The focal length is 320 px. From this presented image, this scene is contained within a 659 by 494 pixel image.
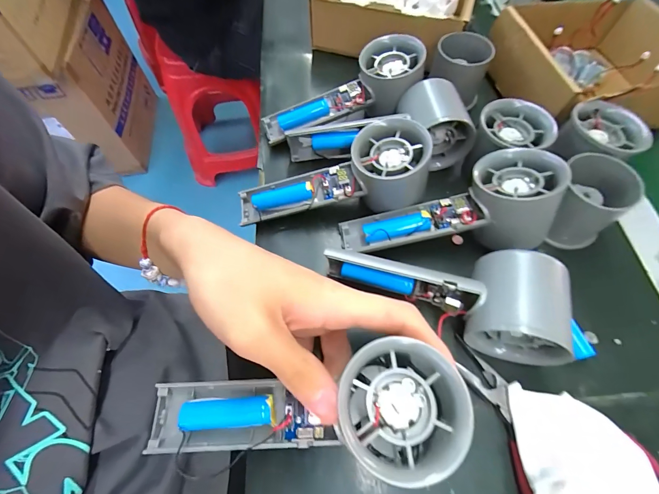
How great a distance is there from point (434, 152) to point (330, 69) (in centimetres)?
18.6

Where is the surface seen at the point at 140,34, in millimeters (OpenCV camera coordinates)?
(-749, -846, 1260)

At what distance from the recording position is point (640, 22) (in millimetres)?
339

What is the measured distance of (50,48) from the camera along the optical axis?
0.810m

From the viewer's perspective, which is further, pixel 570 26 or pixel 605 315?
pixel 570 26

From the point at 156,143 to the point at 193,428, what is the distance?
165.4 cm

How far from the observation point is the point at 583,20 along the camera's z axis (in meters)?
0.320

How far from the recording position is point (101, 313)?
11.46 inches

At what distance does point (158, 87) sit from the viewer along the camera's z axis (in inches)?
53.35

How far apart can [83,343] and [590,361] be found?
39.7cm

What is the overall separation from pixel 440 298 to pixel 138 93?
1.404 meters

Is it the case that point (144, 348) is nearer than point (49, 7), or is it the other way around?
point (144, 348)

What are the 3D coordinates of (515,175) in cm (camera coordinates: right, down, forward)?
(13.5, -5.2, 23.0)

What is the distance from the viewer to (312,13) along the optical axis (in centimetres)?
33.4

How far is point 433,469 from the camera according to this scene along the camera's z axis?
0.420ft

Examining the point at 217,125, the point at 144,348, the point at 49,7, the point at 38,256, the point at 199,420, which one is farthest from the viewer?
the point at 217,125

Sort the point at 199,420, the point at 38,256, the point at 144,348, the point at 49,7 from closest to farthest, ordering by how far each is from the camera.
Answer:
the point at 199,420 < the point at 38,256 < the point at 144,348 < the point at 49,7

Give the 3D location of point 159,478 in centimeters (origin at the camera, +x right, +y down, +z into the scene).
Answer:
(-14.6, 19.8, 27.2)

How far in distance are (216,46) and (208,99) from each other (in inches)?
25.29

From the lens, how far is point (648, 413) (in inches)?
8.04

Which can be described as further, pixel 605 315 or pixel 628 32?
pixel 628 32

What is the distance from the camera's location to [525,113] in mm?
263

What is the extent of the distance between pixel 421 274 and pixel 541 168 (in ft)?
0.387
